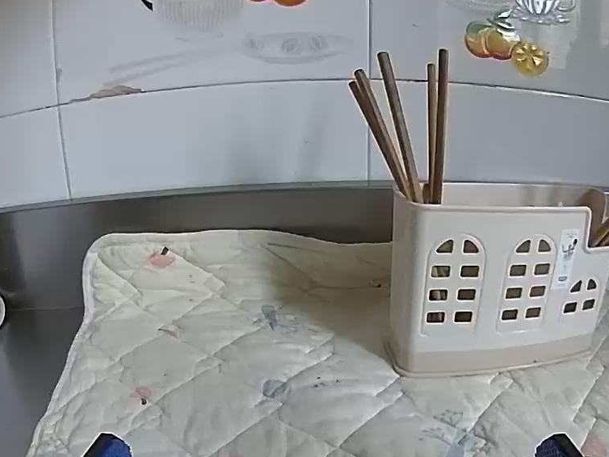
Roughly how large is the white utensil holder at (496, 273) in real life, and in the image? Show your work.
Actual span ~ 15.7 cm
Opposite edges: (501, 184), (501, 370)
Apparent span = 370 - 184 = 186 px
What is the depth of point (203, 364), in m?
0.41
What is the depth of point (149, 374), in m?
0.39
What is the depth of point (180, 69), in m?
0.45
